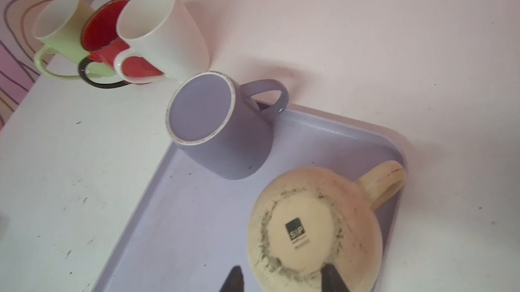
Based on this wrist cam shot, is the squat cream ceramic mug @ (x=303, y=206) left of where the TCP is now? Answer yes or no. No.
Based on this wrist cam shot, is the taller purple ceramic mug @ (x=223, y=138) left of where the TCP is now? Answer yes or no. Yes.
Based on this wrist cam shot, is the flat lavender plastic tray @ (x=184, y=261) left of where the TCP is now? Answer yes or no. Yes.
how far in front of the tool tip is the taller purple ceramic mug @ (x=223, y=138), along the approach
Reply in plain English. Depth-wise, along the approach, the taller purple ceramic mug @ (x=223, y=138) lies in front of the fingers by 5 inches.
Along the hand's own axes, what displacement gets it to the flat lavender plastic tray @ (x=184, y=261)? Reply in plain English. Using the gripper's own axes, the move from the fingertips to the flat lavender plastic tray @ (x=184, y=261) is 4 inches left, 6 inches down and 5 inches forward.
